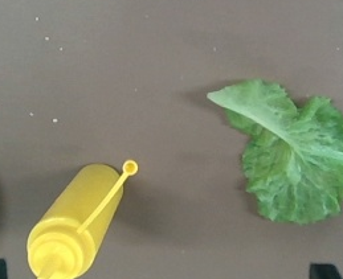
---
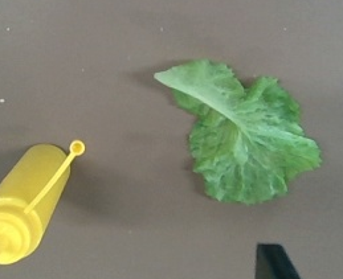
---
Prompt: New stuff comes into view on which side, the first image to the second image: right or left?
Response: right

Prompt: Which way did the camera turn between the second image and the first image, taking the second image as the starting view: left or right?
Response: left

